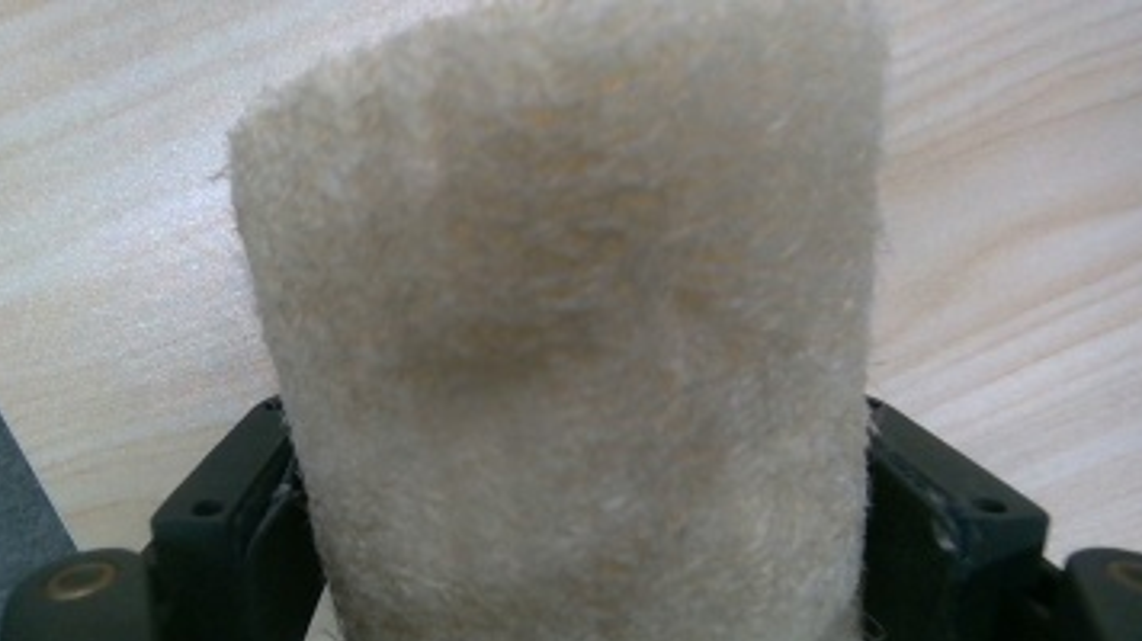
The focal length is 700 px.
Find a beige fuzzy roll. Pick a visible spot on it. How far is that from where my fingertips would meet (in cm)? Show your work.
Where the fingertips would meet: at (556, 431), depth: about 11.4 cm
Beige fuzzy roll: at (572, 399), depth: about 5.5 cm
Forward = object depth - fingertip depth = 5.5 - 11.4 = -5.9 cm
Right of the fingertips: about -0.4 cm
Down from the fingertips: about -0.6 cm
Distance = sqrt(forward^2 + right^2 + down^2) = sqrt((-5.9)^2 + (-0.4)^2 + (-0.6)^2) = 5.9 cm
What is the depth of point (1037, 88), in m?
0.108
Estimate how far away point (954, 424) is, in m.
0.120
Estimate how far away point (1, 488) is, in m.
0.822
